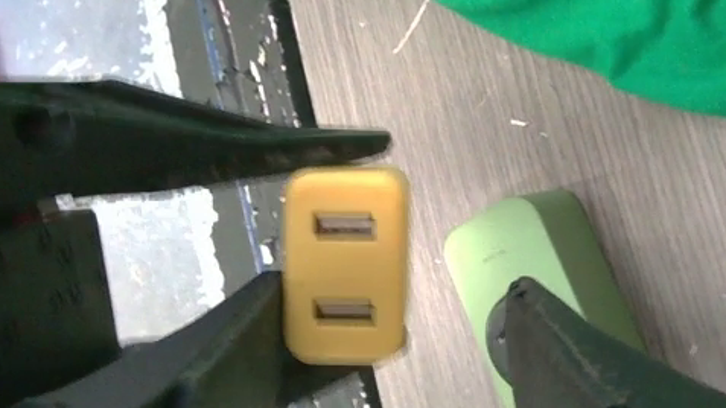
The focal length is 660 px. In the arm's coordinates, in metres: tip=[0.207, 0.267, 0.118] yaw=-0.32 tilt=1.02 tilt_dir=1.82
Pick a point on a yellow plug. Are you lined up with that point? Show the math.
Yellow plug: pixel (344, 201)
Where the gripper would land if lowered vertically: (392, 288)
Offset right in the picture ≈ 0.002 m
Offset up in the picture ≈ 0.021 m
Picture right, in the arm's axes = (cos(yaw), sin(yaw)) = (cos(-0.32), sin(-0.32)) = (0.949, -0.315)
Picture up, in the arm's axes = (-sin(yaw), cos(yaw)) = (0.315, 0.949)
Move = offset right * picture right + offset up * picture up = 0.002 * (0.949, -0.315) + 0.021 * (0.315, 0.949) = (0.009, 0.019) m
New position = tip + move = (0.207, 0.267) + (0.009, 0.019) = (0.216, 0.286) m
Distance to move = sqrt(0.009^2 + 0.019^2) = 0.021 m
Lined up (within 0.02 m)? 0.021 >= 0.02, so no
